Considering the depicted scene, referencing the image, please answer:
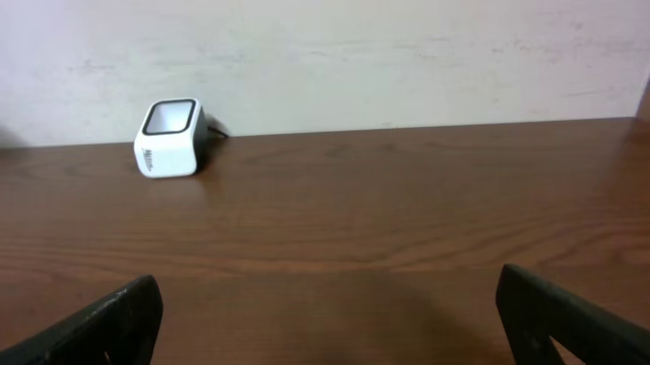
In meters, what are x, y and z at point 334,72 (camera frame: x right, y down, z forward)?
(0.021, -0.182, 0.550)

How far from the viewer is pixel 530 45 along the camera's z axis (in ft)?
1.727

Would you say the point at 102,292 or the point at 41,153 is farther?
the point at 41,153

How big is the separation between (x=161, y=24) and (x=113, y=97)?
166mm

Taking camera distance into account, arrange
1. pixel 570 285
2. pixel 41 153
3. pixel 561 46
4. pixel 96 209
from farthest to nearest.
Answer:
1. pixel 41 153
2. pixel 561 46
3. pixel 96 209
4. pixel 570 285

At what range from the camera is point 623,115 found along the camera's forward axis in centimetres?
58.8

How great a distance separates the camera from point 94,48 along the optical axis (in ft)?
1.743

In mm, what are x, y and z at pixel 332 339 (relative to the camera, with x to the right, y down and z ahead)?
(8, 127, 263)

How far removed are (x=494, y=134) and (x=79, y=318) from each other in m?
0.612

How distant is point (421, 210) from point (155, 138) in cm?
38.0

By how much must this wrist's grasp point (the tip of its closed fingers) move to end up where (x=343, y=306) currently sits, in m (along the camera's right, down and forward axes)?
(0.019, 0.076, 0.194)

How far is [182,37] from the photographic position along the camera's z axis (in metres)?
0.521

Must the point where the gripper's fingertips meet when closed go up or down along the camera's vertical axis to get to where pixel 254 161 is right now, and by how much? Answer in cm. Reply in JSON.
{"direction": "up", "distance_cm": 6.6}

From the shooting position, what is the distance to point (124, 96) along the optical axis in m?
0.575

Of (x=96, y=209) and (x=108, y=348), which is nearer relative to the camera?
(x=108, y=348)

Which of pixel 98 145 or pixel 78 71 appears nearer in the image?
pixel 78 71

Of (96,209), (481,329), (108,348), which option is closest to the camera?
(108,348)

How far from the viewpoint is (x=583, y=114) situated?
0.588 meters

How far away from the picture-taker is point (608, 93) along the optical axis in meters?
0.568

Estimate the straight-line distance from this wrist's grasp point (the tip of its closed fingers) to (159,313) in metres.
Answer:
0.047

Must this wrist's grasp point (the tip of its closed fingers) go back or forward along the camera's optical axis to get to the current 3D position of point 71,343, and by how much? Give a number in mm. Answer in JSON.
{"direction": "back", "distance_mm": 31}

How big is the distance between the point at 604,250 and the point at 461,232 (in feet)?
0.439

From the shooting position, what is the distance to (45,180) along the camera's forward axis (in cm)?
52.1

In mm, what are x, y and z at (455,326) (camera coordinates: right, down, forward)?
(108, 119, 265)

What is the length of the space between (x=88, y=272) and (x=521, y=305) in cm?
39.8

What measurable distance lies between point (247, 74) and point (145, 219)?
284 millimetres

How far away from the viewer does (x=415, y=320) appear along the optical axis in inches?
10.71
